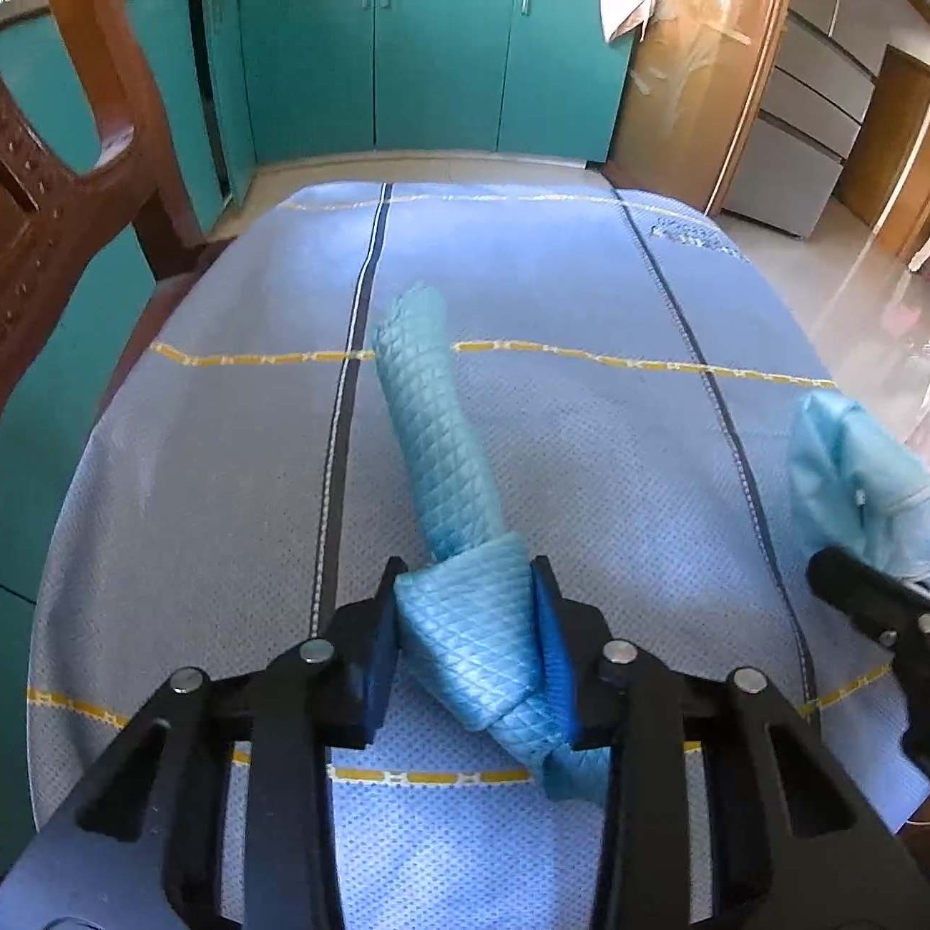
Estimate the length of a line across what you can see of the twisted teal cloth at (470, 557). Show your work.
Real span ≈ 3.3 cm
Endpoints: (395, 585), (523, 539)
Span in pixels = sqrt((523 - 395)^2 + (585 - 539)^2) = 136 px
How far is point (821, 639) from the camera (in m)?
0.12
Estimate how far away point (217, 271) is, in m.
0.20
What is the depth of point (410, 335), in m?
0.10
